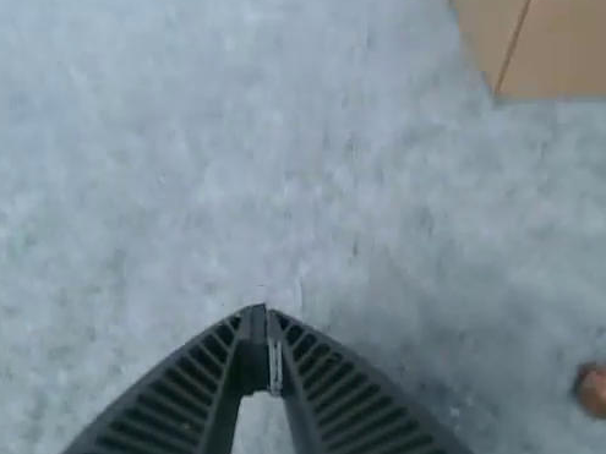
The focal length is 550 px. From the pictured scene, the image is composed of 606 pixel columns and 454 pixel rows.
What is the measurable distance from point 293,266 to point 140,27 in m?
0.194

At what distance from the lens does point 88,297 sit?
0.742 feet

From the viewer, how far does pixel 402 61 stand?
12.28 inches

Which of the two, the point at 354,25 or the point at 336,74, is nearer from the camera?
the point at 336,74

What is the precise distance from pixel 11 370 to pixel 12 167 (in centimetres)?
10.7

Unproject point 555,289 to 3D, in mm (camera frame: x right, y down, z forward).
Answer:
(103, 25, 226)

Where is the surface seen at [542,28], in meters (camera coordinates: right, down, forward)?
(0.108, -0.090, 0.251)

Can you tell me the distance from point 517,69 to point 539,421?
0.165 metres

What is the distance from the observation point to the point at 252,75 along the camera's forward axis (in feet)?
1.006

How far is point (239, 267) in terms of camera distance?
234mm

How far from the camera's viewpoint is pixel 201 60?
31.4 cm

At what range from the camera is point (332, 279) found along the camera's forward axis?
23.0cm

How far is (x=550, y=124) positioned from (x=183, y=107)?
0.189 metres

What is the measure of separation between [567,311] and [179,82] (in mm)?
223

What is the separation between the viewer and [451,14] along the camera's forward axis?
33.7 centimetres

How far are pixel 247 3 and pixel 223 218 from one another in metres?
0.168

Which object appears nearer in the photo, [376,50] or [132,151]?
[132,151]

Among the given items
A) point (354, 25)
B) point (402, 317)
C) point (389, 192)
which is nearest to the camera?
point (402, 317)

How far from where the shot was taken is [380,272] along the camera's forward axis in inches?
9.12

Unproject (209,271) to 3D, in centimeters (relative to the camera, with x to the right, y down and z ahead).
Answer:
(-3.9, 1.9, 23.3)

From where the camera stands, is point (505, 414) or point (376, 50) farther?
point (376, 50)

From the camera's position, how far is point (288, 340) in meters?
0.120

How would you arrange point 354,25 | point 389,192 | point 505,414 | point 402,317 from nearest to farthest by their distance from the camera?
point 505,414
point 402,317
point 389,192
point 354,25
